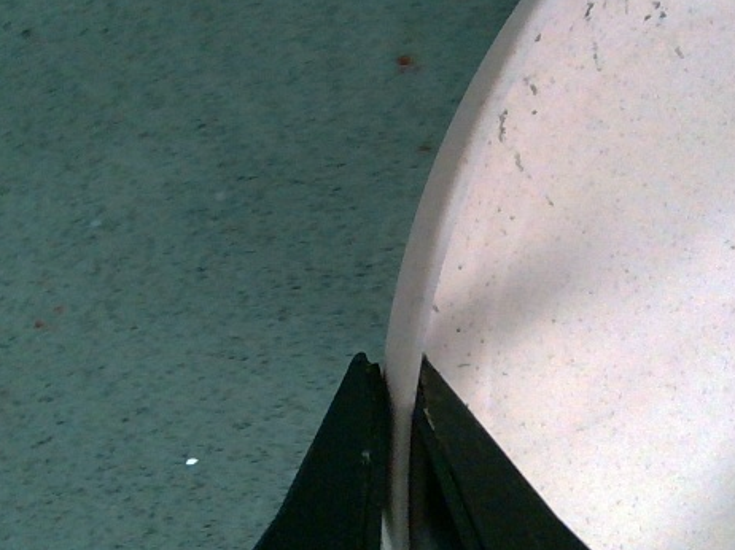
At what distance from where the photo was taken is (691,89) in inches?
5.00

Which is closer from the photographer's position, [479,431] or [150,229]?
[479,431]

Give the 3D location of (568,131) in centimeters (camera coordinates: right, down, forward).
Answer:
(3.5, -2.6, 11.3)

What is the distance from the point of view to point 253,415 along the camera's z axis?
302 mm

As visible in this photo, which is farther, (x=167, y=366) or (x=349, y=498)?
(x=167, y=366)

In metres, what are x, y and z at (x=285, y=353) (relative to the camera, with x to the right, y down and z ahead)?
(-0.039, 0.037, 0.301)

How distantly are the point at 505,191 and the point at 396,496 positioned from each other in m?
0.053

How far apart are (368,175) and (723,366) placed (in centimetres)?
18.6

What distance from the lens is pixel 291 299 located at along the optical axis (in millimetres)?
301

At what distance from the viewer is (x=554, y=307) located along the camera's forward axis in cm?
12.1

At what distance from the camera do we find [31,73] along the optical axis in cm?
30.2

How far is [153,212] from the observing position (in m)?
0.301

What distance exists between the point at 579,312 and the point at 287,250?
19.4 centimetres

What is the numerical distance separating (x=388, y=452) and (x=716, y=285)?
0.090 meters

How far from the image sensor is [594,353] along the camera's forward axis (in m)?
0.128

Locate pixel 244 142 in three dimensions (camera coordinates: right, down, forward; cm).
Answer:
(-5.9, -6.4, 30.1)

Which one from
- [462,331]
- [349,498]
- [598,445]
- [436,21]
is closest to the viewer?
[349,498]

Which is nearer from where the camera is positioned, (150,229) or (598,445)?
(598,445)

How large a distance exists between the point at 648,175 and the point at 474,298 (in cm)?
4.6

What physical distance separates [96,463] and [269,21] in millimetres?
230

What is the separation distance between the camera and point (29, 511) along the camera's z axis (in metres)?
0.302

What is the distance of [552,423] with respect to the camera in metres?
0.126

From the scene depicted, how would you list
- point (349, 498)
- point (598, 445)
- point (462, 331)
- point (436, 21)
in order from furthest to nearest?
point (436, 21) → point (598, 445) → point (462, 331) → point (349, 498)
